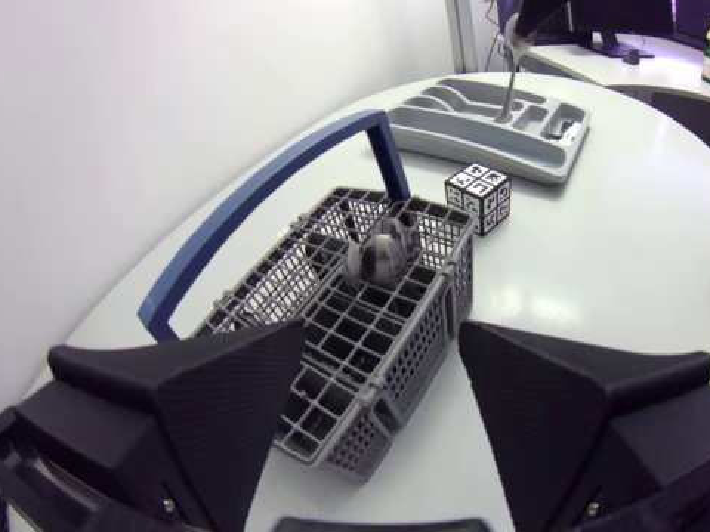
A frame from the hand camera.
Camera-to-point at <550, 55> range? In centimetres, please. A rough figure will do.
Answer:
87
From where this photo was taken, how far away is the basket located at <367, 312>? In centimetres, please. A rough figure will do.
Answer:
22
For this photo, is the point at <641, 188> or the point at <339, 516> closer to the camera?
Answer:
point at <339, 516>
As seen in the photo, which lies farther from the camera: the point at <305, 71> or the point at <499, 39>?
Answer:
point at <499, 39>
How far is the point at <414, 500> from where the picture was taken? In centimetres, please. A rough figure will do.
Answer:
22
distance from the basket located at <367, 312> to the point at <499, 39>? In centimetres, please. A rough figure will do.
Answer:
148
